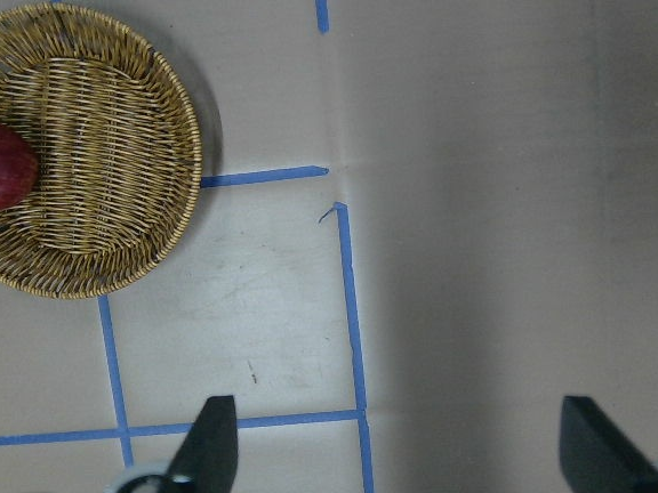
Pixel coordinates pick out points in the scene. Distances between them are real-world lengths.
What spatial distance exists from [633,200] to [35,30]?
539 millimetres

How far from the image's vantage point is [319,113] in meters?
0.473

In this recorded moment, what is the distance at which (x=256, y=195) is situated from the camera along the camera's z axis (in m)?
0.490

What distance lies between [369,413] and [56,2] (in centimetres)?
46.9

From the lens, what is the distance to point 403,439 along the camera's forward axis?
522 millimetres

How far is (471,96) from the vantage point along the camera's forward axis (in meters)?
0.462

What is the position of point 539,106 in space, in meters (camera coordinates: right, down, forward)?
(0.185, -0.123, 0.460)

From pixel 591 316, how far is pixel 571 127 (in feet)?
0.581

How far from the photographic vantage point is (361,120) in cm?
47.2

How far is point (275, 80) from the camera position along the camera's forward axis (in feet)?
1.543

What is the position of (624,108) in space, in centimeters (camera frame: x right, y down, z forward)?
(25.9, -12.1, 45.6)

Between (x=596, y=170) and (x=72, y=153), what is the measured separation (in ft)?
1.540

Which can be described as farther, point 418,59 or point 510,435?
point 510,435

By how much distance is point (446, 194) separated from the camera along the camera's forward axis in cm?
47.9

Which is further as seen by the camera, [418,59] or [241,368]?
[241,368]

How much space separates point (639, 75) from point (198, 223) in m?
0.413

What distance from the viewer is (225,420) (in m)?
0.138

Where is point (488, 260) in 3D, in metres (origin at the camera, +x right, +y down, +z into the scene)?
(0.147, 0.013, 0.488)

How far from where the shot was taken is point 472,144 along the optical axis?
0.470 metres

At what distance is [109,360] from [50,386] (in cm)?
6.6
